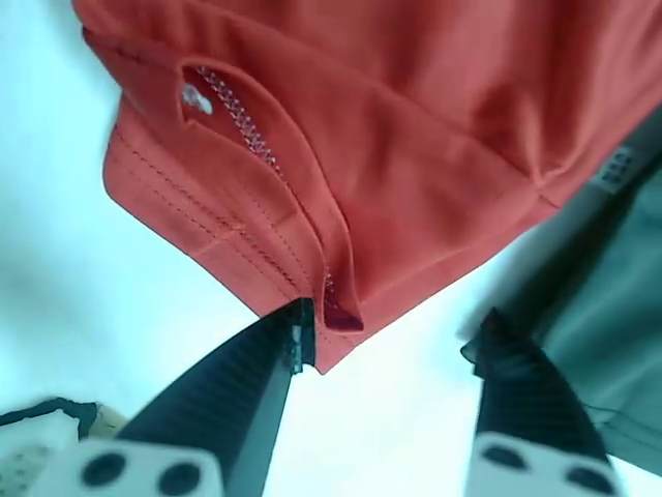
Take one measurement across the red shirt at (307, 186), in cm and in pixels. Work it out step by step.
Real span ≈ 15.2 cm
Edge pixels: (106, 186), (580, 186)
Span in pixels = 580 - 106 = 474 px
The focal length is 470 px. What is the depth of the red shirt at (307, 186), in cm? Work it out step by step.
Depth = focal length × real span / span in pixels = 470 × 15.2 / 474 = 15.1 cm
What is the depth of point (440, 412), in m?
0.194
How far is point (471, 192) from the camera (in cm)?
14.1
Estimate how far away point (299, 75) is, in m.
0.136
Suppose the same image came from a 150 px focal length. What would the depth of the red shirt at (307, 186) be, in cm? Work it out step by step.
Depth = focal length × real span / span in pixels = 150 × 15.2 / 474 = 4.8 cm
